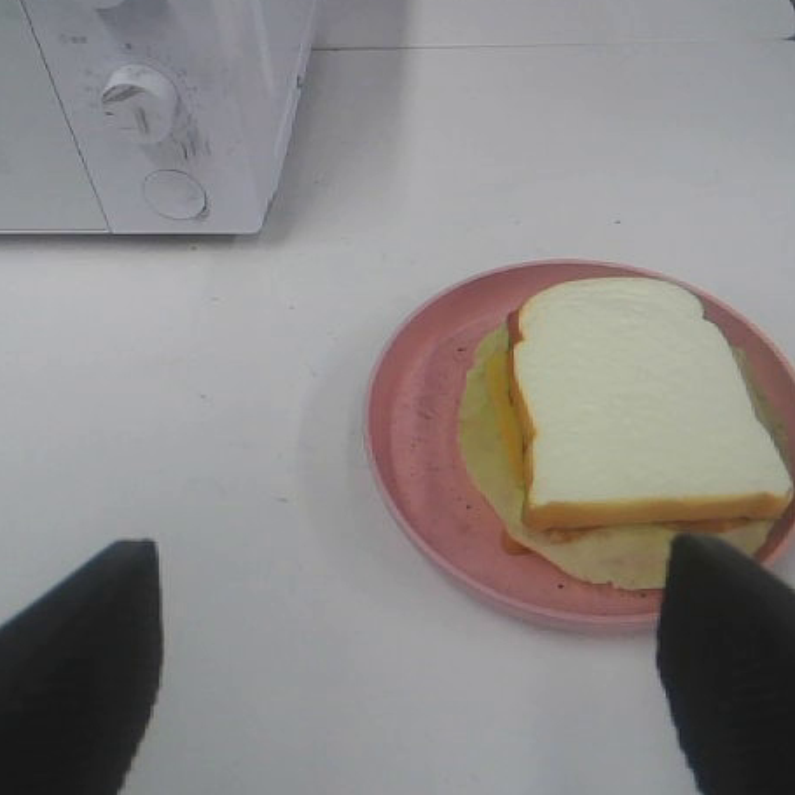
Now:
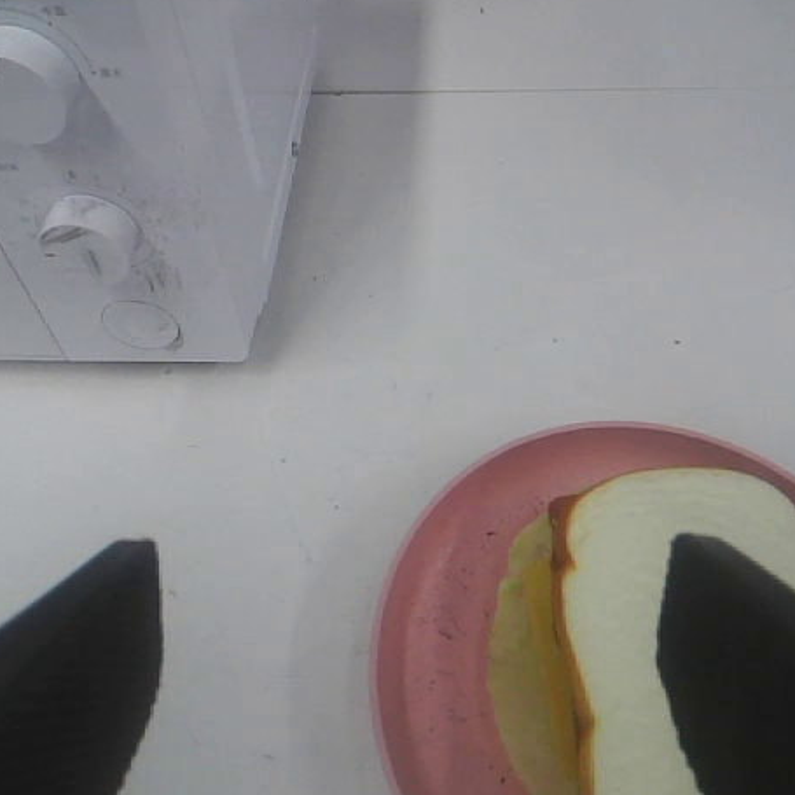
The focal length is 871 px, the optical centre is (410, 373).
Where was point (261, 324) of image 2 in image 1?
[271, 213]
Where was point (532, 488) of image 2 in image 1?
[495, 317]
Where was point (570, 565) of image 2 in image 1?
[520, 339]
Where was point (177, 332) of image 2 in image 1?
[204, 202]
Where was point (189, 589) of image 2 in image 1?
[215, 393]
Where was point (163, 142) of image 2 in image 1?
[202, 15]
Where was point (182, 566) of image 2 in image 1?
[209, 378]
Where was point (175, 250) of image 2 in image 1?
[206, 119]
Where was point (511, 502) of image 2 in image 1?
[478, 327]
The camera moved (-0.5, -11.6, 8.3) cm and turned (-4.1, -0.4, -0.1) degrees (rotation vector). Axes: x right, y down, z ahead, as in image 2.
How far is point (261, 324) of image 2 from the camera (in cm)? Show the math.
Same point in image 1: (271, 213)
Lens distortion: small
Corrected for the turn = (271, 213) rotated by (4.1, 0.4, 0.1) degrees = (275, 148)
Disparity in y = 148 - 324 = -176 px
Pixels from centre = 148 - 373 = -225 px
Depth = (focal length · move down - pixels from centre · move ahead) / disparity = (871 · (-11.6) - (-225) · 8.3) / (-176) = (-10103.6 - (-1867.5)) / (-176) = -8236.1 / (-176) = 46.8 cm
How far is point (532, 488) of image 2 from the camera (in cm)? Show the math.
Same point in image 1: (495, 317)
Lens distortion: small
Corrected for the turn = (495, 317) rotated by (4.1, 0.4, 0.1) degrees = (502, 254)
Disparity in y = 254 - 488 = -234 px
Pixels from centre = 254 - 373 = -119 px
Depth = (focal length · move down - pixels from centre · move ahead) / disparity = (871 · (-11.6) - (-119) · 8.3) / (-234) = (-10103.6 - (-987.7)) / (-234) = -9115.9 / (-234) = 39.0 cm
